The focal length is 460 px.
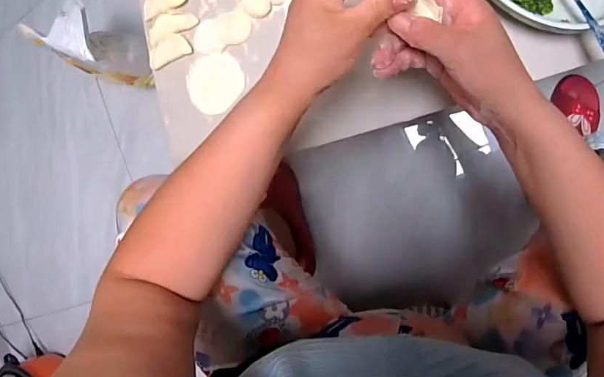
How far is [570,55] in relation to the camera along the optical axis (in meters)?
0.43

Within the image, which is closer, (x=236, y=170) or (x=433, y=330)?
(x=236, y=170)

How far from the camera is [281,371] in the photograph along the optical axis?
30.6cm

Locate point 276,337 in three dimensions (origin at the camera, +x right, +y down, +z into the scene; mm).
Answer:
(-27, 166, 483)

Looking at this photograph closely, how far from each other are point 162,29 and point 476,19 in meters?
0.40

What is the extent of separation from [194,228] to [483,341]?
1.150ft

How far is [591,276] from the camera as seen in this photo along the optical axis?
301mm

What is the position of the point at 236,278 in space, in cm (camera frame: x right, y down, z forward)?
(-6.5, 9.2, 45.1)

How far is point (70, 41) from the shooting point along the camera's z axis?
2.161ft

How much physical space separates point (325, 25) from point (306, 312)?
0.34 meters

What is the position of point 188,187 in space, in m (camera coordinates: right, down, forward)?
(-0.085, 0.000, 0.335)

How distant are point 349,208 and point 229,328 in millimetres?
471

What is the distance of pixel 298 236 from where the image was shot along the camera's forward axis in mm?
829

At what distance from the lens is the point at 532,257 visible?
437mm

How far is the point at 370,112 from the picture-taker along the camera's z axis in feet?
1.61

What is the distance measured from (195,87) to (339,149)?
39.1 cm

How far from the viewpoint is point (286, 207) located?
829 millimetres

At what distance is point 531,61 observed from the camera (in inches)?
16.60

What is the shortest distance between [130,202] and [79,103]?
718 millimetres
